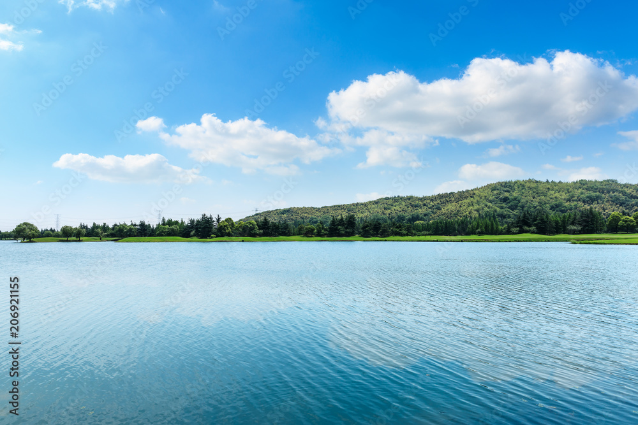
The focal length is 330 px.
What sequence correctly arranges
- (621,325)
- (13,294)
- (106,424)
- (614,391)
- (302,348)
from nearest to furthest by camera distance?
(106,424) < (614,391) < (302,348) < (621,325) < (13,294)

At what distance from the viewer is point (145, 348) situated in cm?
1867

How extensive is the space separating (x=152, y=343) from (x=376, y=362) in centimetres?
1291

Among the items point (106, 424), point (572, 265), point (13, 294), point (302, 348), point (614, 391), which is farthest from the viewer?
point (572, 265)

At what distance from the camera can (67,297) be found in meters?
32.5

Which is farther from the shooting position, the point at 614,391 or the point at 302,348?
the point at 302,348

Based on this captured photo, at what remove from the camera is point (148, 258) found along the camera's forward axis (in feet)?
262

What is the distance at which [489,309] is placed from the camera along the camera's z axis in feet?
89.0

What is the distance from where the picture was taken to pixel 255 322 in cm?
2394

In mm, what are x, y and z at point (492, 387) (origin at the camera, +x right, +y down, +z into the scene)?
(7057, 7122, 13586)

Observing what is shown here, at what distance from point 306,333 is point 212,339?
5.73m

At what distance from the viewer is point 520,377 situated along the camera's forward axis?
47.3 ft

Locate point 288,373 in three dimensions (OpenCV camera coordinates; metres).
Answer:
(-1.37, 7.32, 15.12)

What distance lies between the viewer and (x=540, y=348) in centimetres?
1791

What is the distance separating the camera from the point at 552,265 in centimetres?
5738

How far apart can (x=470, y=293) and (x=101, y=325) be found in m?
32.1

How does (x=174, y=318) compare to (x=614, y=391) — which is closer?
(x=614, y=391)

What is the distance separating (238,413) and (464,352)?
39.3 ft

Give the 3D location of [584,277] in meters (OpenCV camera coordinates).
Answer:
(34.13, 8.38, 42.94)

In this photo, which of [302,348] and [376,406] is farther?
[302,348]

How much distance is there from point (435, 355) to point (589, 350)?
8134 mm

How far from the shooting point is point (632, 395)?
12.7 metres

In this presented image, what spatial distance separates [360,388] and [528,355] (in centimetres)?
964
